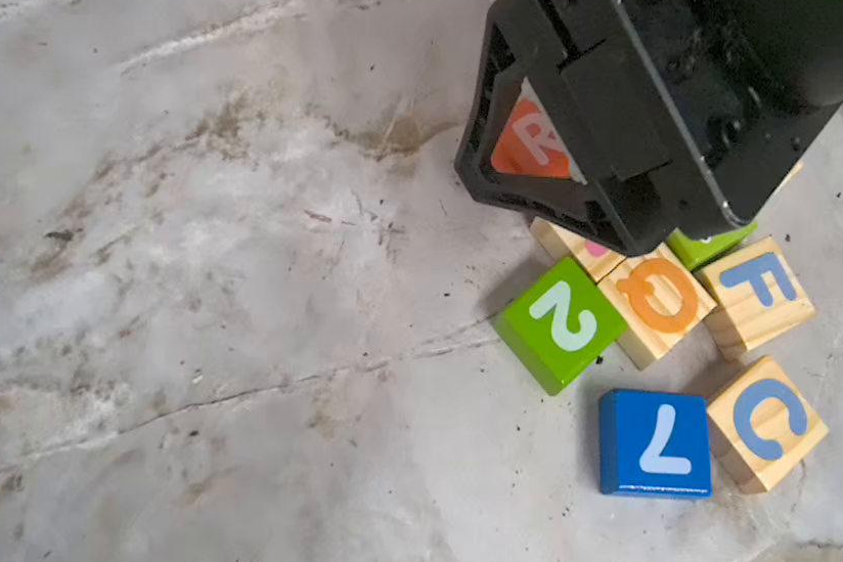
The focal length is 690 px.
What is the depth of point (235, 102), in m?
0.24
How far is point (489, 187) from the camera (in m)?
0.22
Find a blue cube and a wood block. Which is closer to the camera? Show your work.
Blue cube: pixel (654, 432), depth ≈ 20.8 cm
Wood block: pixel (749, 278), depth ≈ 23.0 cm
Compare the depths: 20.8 < 23.0
Closer to the camera: blue cube
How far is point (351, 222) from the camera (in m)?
0.23
